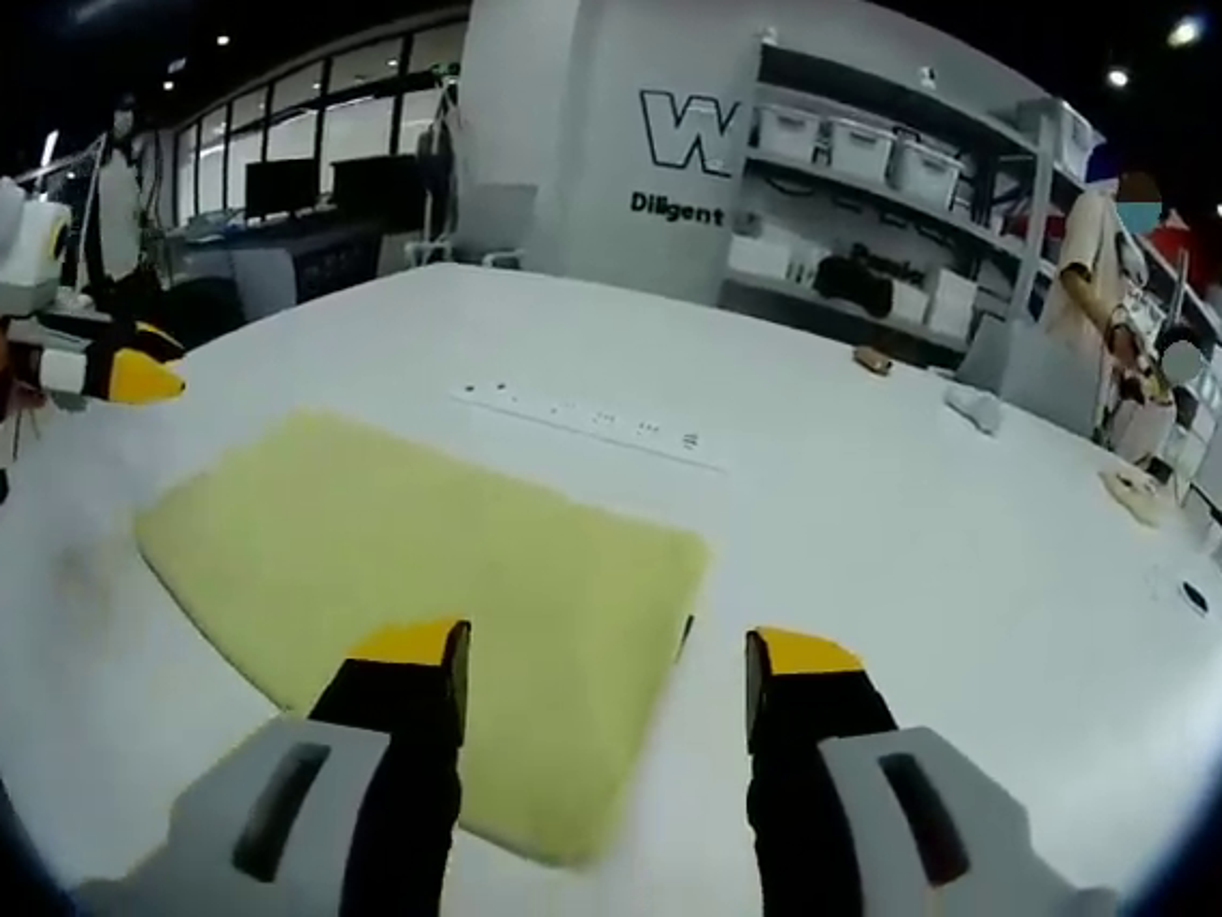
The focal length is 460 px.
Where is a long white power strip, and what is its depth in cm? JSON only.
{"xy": [687, 444], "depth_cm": 41.0}
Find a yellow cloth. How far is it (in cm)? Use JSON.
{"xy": [330, 530], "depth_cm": 25.2}
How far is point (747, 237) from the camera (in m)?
1.725
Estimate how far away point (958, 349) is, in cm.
155.1
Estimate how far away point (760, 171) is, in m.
2.034
